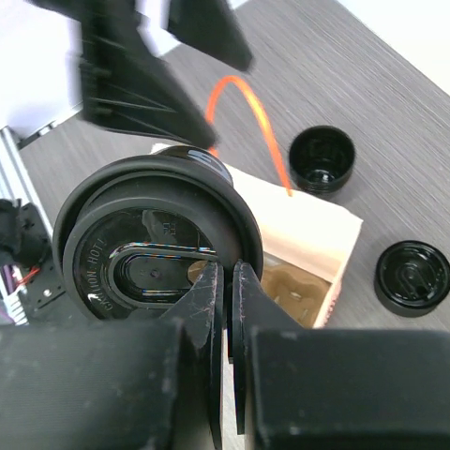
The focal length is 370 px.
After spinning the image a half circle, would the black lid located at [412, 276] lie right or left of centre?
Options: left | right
left
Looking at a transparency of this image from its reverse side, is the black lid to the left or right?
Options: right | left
left
